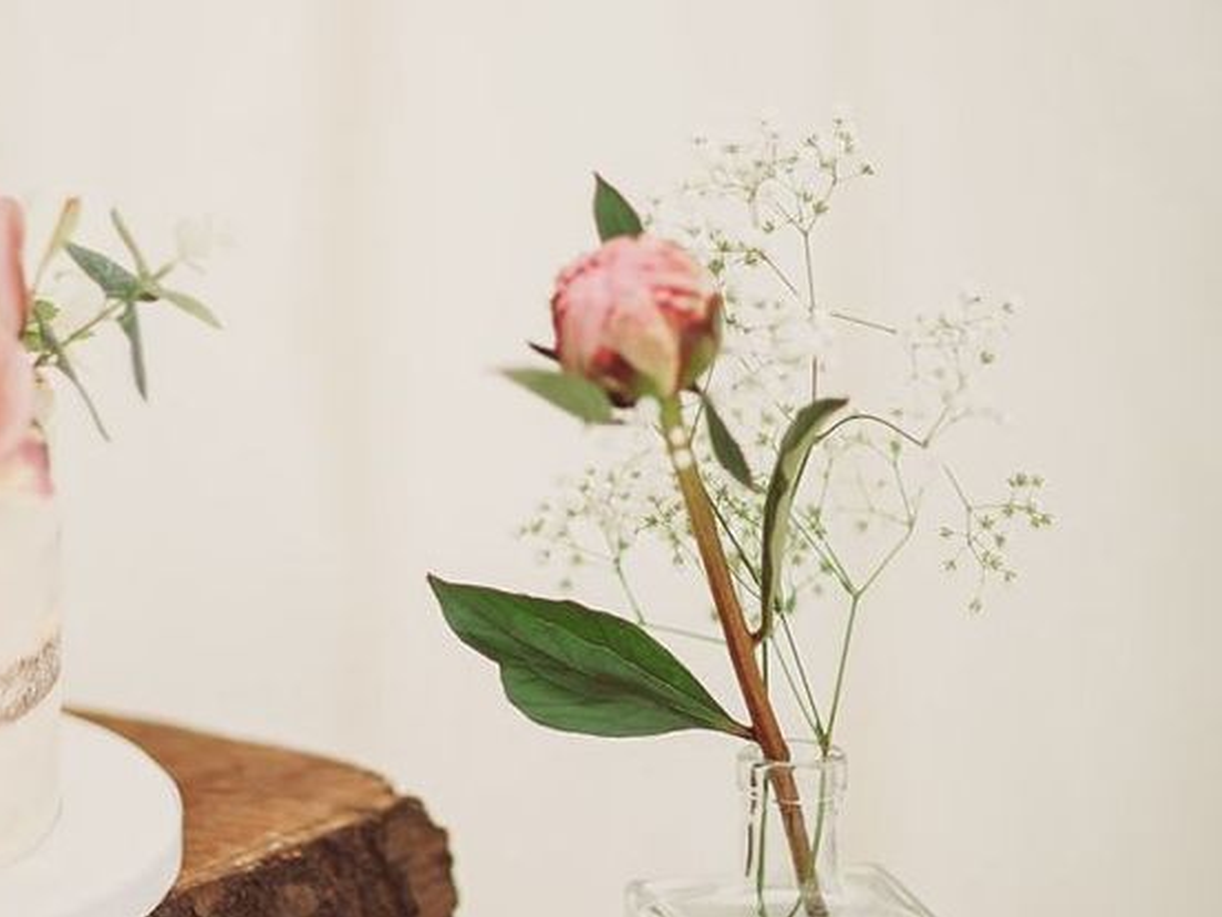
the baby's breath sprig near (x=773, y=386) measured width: 0.14 meters
